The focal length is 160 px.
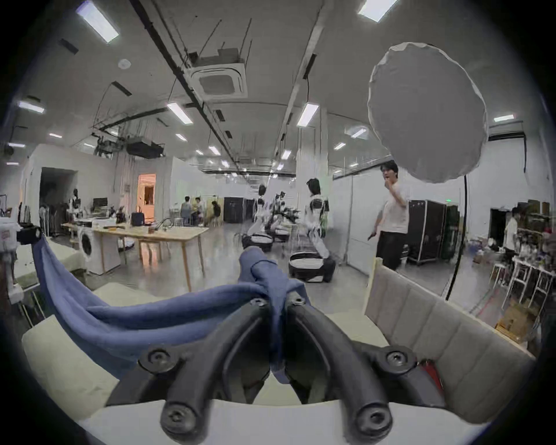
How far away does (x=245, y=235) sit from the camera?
3.759 meters

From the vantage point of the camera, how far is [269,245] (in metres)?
3.745

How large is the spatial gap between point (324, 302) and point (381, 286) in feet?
3.867

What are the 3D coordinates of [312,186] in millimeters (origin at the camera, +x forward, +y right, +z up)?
(2383, 511, 548)

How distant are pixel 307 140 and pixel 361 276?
16.459 feet

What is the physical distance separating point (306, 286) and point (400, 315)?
1702mm

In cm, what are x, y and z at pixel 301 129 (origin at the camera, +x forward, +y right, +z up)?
(549.4, 88.0, 348.6)

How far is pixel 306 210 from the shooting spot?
8.146ft

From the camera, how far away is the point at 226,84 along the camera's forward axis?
7.072 feet

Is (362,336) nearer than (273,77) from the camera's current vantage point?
Yes

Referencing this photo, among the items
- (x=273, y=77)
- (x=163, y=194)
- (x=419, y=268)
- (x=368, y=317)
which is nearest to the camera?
(x=368, y=317)

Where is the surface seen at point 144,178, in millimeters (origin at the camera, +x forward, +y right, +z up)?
(5658, -6044, 1999)

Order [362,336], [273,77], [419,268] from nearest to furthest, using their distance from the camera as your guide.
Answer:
[362,336] < [419,268] < [273,77]

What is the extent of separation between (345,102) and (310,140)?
6.489ft

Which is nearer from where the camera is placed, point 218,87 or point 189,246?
point 218,87

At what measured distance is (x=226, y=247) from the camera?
4116 mm

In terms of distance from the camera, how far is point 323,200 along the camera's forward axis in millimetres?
2257

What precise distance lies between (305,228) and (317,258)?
54.3cm

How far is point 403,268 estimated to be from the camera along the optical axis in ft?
8.844

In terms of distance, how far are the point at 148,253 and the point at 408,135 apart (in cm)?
443.4

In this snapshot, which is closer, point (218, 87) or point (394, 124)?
point (394, 124)

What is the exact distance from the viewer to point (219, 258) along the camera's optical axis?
325.8cm

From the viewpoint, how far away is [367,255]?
2.496 meters
